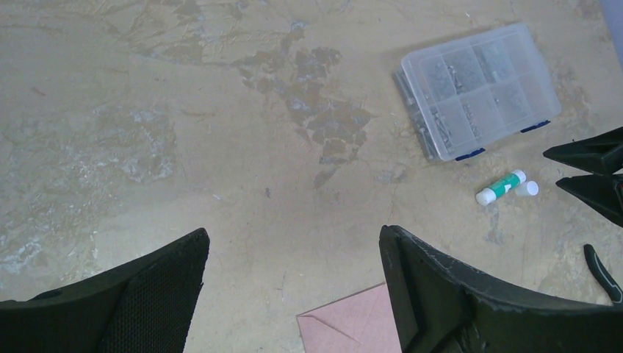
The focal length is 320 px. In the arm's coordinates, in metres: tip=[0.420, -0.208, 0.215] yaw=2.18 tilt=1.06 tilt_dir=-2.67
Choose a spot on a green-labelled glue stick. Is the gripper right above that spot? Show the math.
Green-labelled glue stick: at (491, 193)
Going straight down, the gripper lands at: (262, 238)
Gap right in the image ≈ 0.284 m
Gap up in the image ≈ 0.058 m
Image right, in the arm's axes = (cos(yaw), sin(yaw)) = (cos(2.18), sin(2.18)) = (-0.572, 0.820)
Image up, in the arm's axes = (-sin(yaw), cos(yaw)) = (-0.820, -0.572)
Move = gap right × image right + gap up × image up = 0.284 × (-0.572, 0.820) + 0.058 × (-0.820, -0.572) = (-0.210, 0.200) m
Goal = tip + move = (0.420, -0.208) + (-0.210, 0.200) = (0.210, -0.008) m
Length of the move = √((-0.210)² + 0.200²) = 0.290 m
Lined up (within 0.02 m)? 0.290 ≥ 0.02, so no
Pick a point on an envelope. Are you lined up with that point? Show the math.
Envelope: at (349, 326)
Going straight down, the gripper lands at: (262, 238)
Gap right in the image ≈ 0.097 m
Gap up in the image ≈ -0.095 m
Image right, in the arm's axes = (cos(yaw), sin(yaw)) = (cos(2.18), sin(2.18)) = (-0.572, 0.820)
Image up, in the arm's axes = (-sin(yaw), cos(yaw)) = (-0.820, -0.572)
Move = gap right × image right + gap up × image up = 0.097 × (-0.572, 0.820) + (-0.095) × (-0.820, -0.572) = (0.022, 0.134) m
Goal = tip + move = (0.420, -0.208) + (0.022, 0.134) = (0.442, -0.074) m
Length of the move = √(0.022² + 0.134²) = 0.136 m
Lined up (within 0.02 m)? 0.136 ≥ 0.02, so no
